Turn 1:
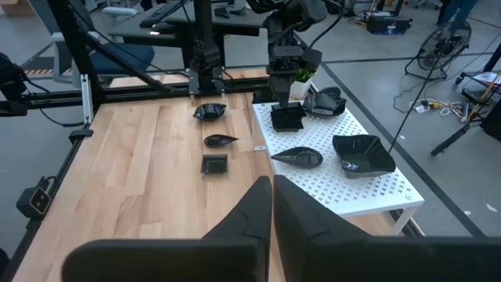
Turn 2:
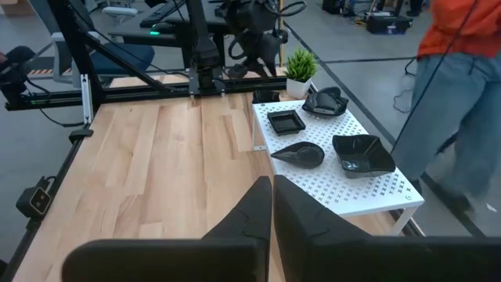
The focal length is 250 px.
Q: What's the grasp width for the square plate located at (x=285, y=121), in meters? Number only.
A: 0.063
